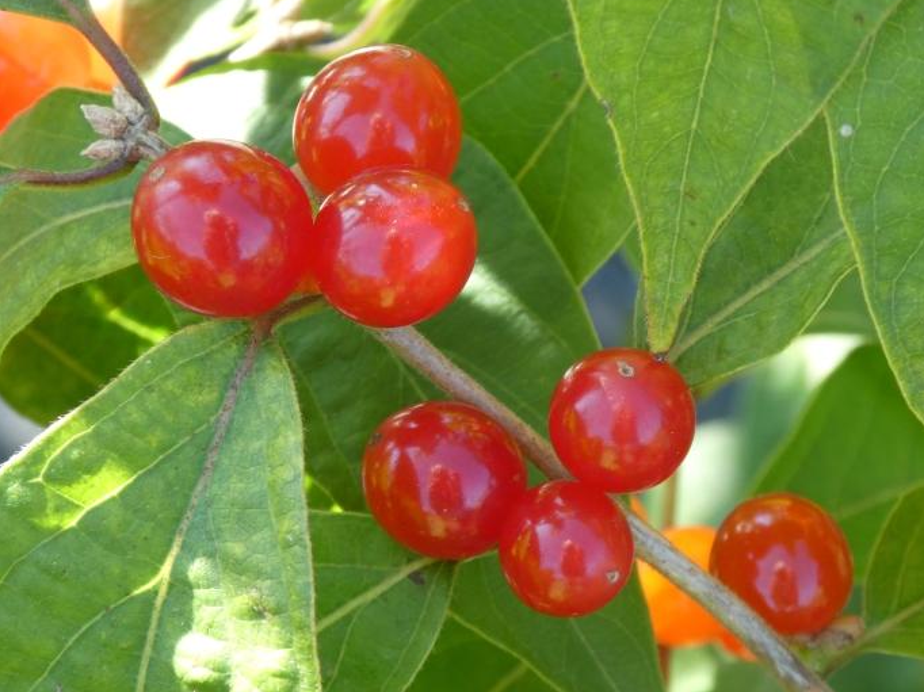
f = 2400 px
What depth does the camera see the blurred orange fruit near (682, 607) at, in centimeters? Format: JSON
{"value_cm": 11.9}
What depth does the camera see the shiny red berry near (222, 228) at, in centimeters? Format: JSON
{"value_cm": 8.5}
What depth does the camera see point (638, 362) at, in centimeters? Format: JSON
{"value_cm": 9.0}
